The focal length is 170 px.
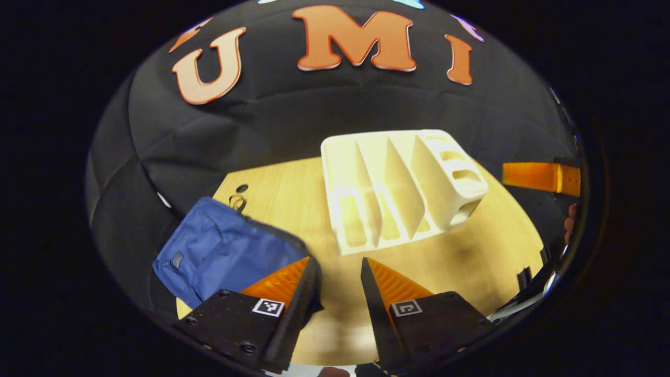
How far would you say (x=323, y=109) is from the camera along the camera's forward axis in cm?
48.7

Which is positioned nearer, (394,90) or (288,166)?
(394,90)

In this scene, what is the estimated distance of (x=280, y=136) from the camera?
0.561 m

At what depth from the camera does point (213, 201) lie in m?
0.371

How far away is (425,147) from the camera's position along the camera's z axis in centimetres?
36.0

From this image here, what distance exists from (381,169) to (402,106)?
29.7 centimetres

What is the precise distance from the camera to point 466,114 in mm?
507

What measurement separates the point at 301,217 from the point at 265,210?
128 millimetres

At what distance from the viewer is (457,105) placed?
1.542 ft

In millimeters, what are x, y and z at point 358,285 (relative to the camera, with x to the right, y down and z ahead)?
(48, 209, 286)

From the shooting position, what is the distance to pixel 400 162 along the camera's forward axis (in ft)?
1.157

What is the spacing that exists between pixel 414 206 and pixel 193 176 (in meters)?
0.882

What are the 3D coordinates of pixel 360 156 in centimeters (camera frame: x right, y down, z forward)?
(6.1, -9.5, 37.7)

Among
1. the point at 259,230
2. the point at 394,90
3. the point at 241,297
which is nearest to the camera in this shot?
the point at 241,297

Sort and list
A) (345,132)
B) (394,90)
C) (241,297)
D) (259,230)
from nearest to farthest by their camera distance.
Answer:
(241,297) < (259,230) < (394,90) < (345,132)

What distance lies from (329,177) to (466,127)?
2.500 feet

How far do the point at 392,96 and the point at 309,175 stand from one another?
0.435 metres

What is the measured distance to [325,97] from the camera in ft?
1.468

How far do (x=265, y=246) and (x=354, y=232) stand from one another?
209 millimetres

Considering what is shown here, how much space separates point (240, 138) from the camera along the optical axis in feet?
1.759

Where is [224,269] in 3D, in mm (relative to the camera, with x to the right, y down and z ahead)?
(-229, 181, 260)

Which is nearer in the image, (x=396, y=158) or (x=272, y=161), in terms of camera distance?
(x=396, y=158)
